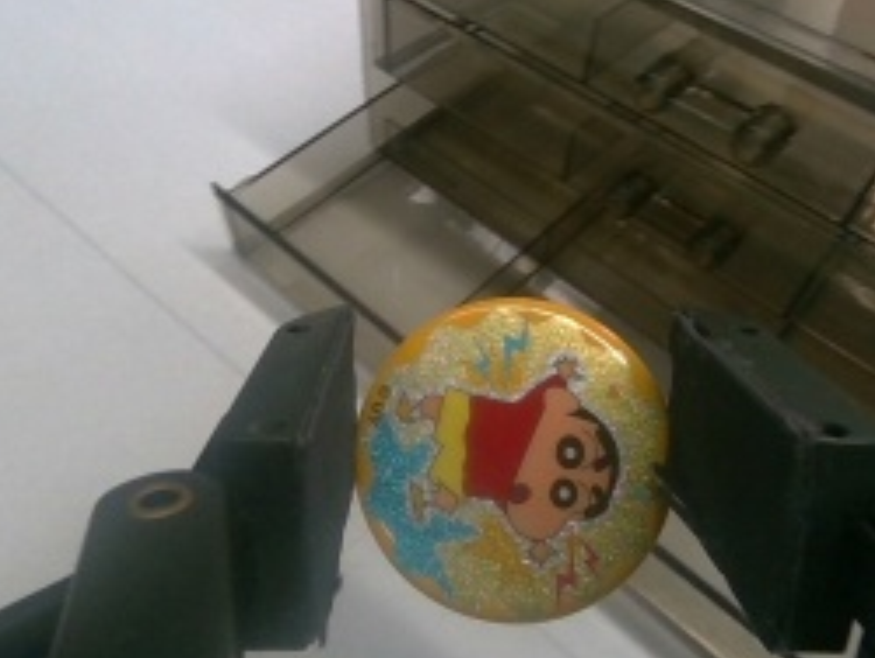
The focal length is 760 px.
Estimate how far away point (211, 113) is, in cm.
29.0
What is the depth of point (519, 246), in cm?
24.9
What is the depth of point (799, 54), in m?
0.154
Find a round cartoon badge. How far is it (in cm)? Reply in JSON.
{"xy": [512, 418], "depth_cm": 8.7}
